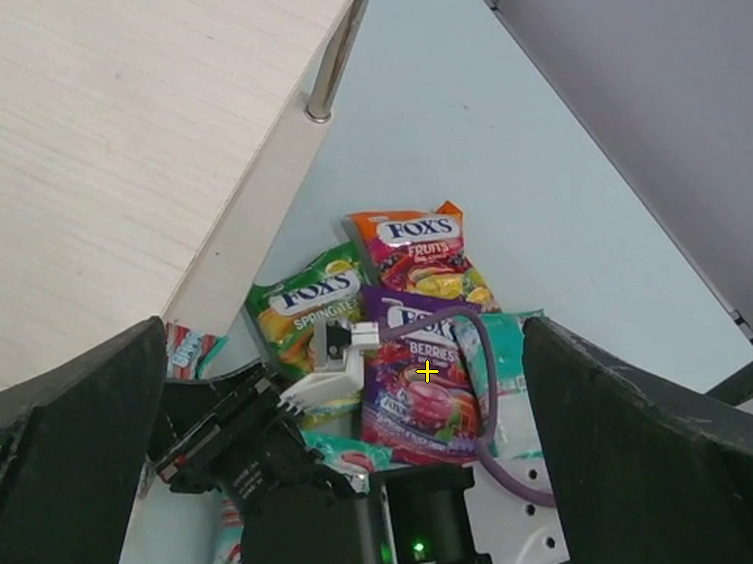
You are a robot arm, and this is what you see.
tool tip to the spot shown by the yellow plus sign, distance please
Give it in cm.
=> About 44.2cm.
